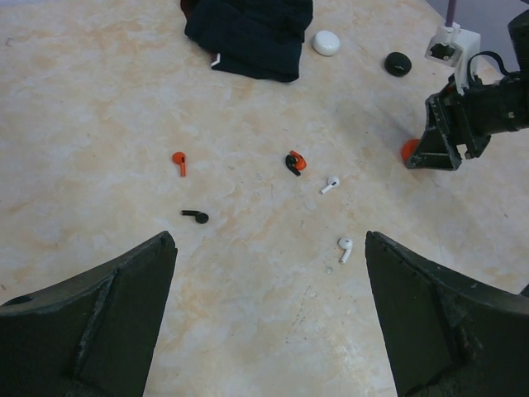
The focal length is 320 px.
Operator: The black round case @ (397,64) width, in inches? Leave out the unit.
Robot: 1.9
Operator: Is the breadth of the white round case @ (326,43) smaller than 4.5 inches? True or false?
Robot: True.
Operator: Give me the range from the camera to the black round case @ (397,64). Report lengths in inches. Leave out the unit.
Robot: 22.4
Operator: Judging from the image, how far is the tiny plastic earbuds @ (330,184) from the black earbud @ (196,216), in inches? Leave out the unit.
Robot: 7.0
Operator: What's the camera's distance to the white round case @ (326,43), in inches? Leave out the unit.
Robot: 21.6
